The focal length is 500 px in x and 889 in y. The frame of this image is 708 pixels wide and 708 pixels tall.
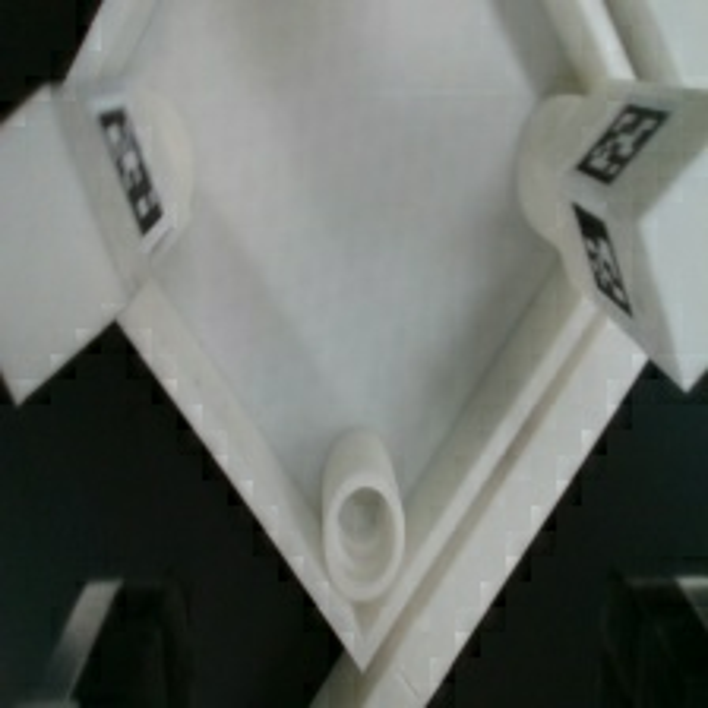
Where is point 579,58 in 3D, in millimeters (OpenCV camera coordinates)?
(82, -61, 187)

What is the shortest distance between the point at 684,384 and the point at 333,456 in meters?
0.13

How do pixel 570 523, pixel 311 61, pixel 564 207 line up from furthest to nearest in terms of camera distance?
1. pixel 570 523
2. pixel 311 61
3. pixel 564 207

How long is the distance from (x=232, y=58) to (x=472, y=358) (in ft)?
0.39

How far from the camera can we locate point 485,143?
201mm

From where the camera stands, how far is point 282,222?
198 mm

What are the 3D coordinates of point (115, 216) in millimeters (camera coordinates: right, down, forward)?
(-55, -17, 113)

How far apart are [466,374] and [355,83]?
0.08 m

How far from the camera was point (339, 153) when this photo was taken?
19.6 centimetres

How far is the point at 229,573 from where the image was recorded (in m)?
0.23

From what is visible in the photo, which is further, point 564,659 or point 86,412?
point 564,659

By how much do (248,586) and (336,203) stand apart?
108 mm

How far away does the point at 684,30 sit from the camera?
176mm

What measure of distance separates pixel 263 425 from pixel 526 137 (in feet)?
0.41

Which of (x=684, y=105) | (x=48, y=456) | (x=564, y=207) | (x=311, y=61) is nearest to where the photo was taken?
(x=684, y=105)

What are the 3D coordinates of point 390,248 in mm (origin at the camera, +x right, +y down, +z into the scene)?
(13, -23, 205)

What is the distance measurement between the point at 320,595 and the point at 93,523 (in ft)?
0.34

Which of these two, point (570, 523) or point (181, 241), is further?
point (570, 523)

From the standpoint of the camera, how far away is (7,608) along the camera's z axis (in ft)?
0.73

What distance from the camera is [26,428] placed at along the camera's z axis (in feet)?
0.68

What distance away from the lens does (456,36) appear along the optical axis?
192 mm

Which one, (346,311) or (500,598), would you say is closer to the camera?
(346,311)

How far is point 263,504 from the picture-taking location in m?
0.19
